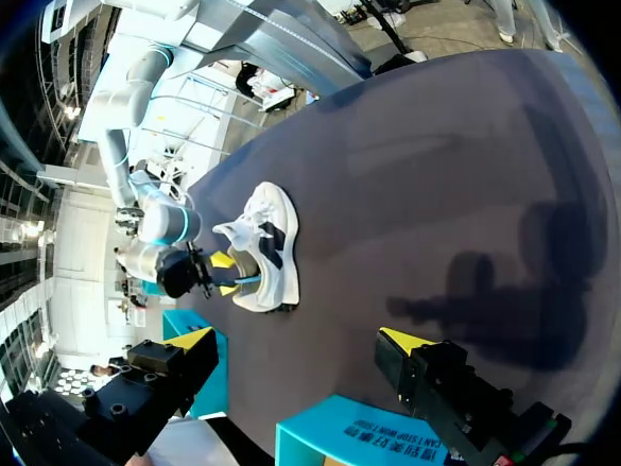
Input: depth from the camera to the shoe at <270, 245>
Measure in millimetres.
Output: 411 millimetres.
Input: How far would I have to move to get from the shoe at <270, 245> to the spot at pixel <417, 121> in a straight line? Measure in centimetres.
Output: 35.2 centimetres.
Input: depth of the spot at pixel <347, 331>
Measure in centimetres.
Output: 35.2 centimetres.
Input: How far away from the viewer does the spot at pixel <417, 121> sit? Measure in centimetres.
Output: 32.4 centimetres.
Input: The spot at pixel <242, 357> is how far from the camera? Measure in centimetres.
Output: 54.1 centimetres.
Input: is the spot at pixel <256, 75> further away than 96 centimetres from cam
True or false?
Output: True.
